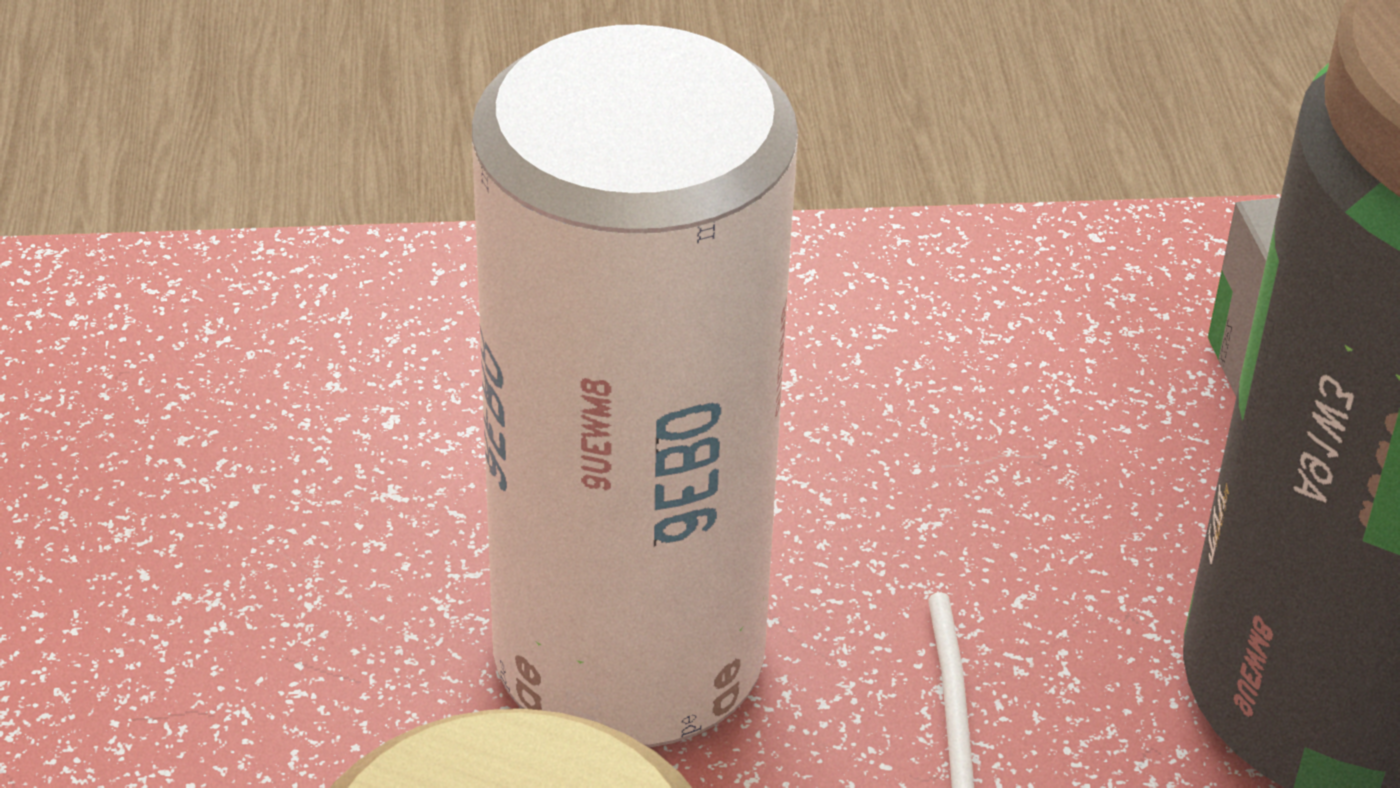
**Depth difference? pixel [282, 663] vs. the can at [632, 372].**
About 84mm.

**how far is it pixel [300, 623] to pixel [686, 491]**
About 108mm.

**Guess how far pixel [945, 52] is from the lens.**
About 2285mm.

